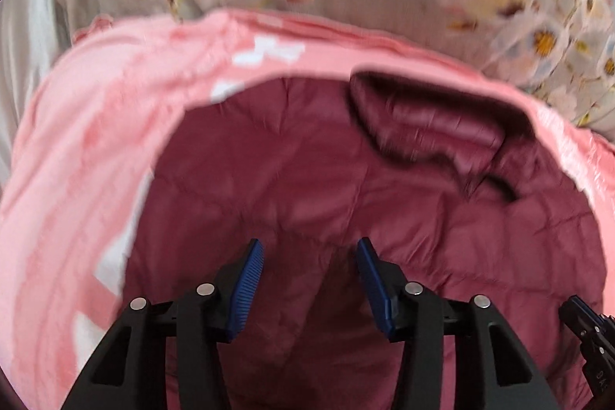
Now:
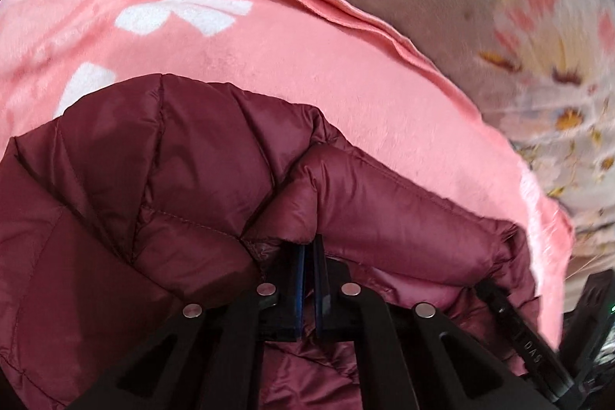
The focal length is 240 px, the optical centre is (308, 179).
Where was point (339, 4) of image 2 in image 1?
[353, 32]
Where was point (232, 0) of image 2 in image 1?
[293, 45]
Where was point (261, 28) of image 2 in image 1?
[316, 55]
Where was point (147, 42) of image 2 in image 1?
[257, 69]
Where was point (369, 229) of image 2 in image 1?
[395, 117]
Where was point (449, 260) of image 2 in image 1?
[459, 136]
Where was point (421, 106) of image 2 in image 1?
[423, 73]
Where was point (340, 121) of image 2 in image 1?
hidden
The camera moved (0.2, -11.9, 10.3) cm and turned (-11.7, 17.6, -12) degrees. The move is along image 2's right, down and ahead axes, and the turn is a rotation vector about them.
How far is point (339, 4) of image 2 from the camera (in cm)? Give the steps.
Match in image 1: (353, 32)
Lens distortion: too large to triangulate
Depth ≈ 18.1 cm
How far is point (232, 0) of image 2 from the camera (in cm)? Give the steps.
Match in image 1: (293, 45)
Lens distortion: too large to triangulate
Depth ≈ 15.6 cm
